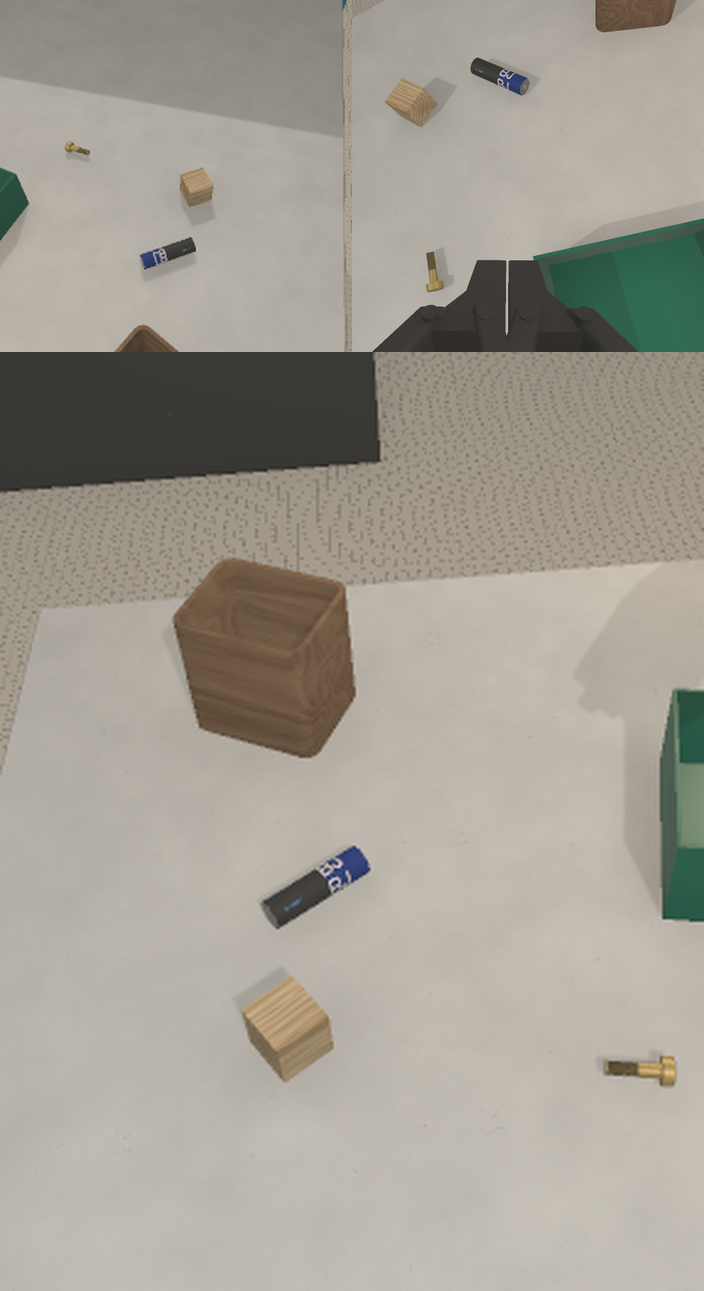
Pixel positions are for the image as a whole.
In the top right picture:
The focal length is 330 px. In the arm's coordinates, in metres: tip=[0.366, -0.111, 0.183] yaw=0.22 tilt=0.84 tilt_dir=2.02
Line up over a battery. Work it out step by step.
Battery: at (500, 76)
Going straight down, the gripper lands at: (559, 283)
Offset right in the image ≈ -0.051 m
Offset up in the image ≈ 0.200 m
Image right, in the arm's axes = (cos(yaw), sin(yaw)) = (cos(0.22), sin(0.22)) = (0.976, 0.218)
Image up, in the arm's axes = (-sin(yaw), cos(yaw)) = (-0.218, 0.976)
Move = offset right * image right + offset up * image up = -0.051 * (0.976, 0.218) + 0.200 * (-0.218, 0.976) = (-0.093, 0.184) m
Target = tip + move = (0.366, -0.111) + (-0.093, 0.184) = (0.273, 0.073) m
Length of the move = sqrt((-0.093)^2 + 0.184^2) = 0.206 m
Lined up before moving (within 0.02 m)? 0.206 >= 0.02, so no
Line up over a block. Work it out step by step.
Block: at (411, 102)
Going straight down, the gripper lands at: (559, 283)
Offset right in the image ≈ -0.139 m
Offset up in the image ≈ 0.174 m
Image right, in the arm's axes = (cos(yaw), sin(yaw)) = (cos(0.22), sin(0.22)) = (0.976, 0.218)
Image up, in the arm's axes = (-sin(yaw), cos(yaw)) = (-0.218, 0.976)
Move = offset right * image right + offset up * image up = -0.139 * (0.976, 0.218) + 0.174 * (-0.218, 0.976) = (-0.174, 0.140) m
Target = tip + move = (0.366, -0.111) + (-0.174, 0.140) = (0.192, 0.029) m
Length of the move = sqrt((-0.174)^2 + 0.140^2) = 0.223 m
Lined up before moving (within 0.02 m)? 0.223 >= 0.02, so no
